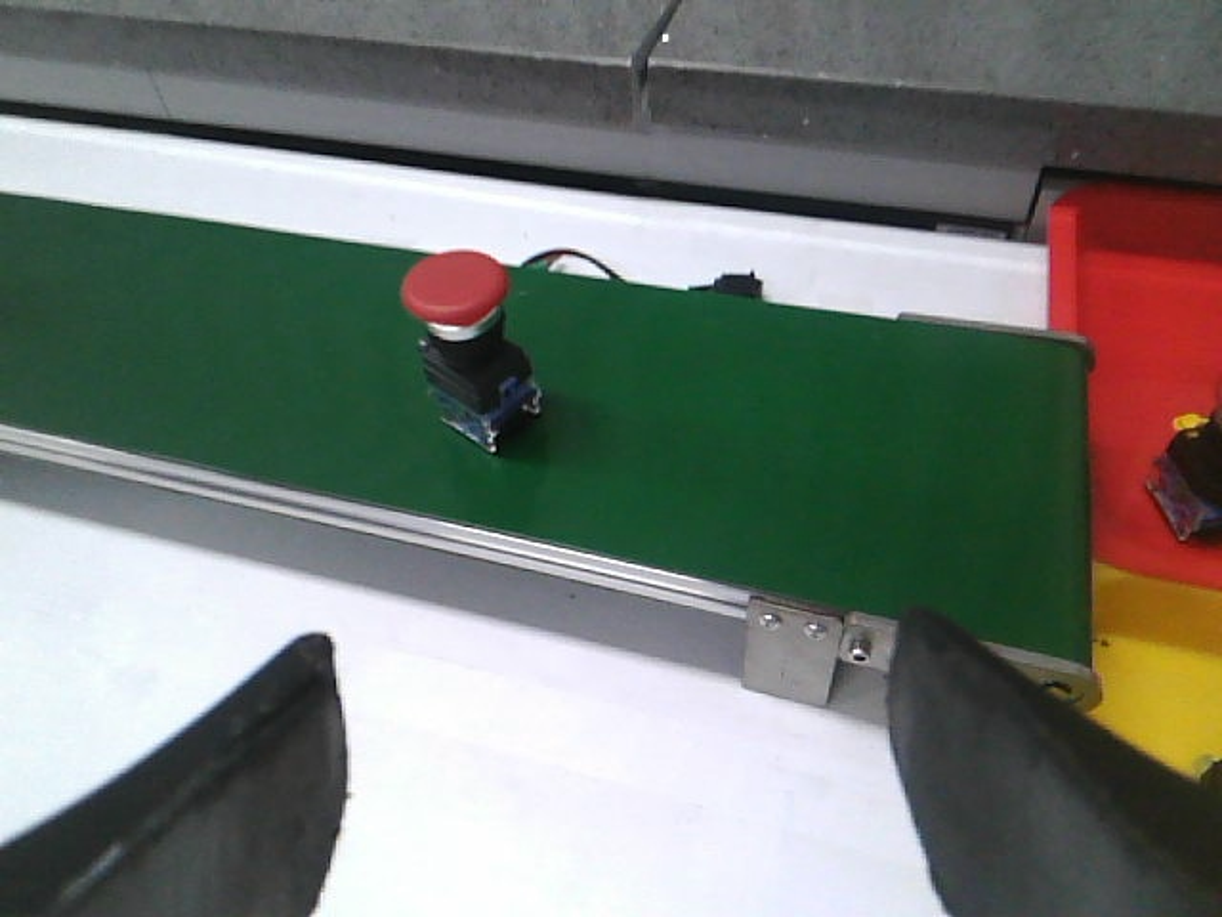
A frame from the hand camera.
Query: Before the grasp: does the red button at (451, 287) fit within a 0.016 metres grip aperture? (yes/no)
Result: no
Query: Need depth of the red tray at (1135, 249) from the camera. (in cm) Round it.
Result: 52 centimetres
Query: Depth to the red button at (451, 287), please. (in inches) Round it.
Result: 13 inches
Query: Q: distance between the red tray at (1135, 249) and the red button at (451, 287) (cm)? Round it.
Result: 40 centimetres
